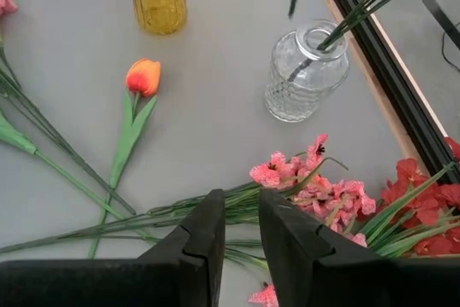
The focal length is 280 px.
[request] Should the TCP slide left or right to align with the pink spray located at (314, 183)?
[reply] Looks like right.
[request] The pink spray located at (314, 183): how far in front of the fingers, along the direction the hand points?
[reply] 14.7 cm forward.
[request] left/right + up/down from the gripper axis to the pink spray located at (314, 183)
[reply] Shift 8.6 cm right and 6.6 cm down.
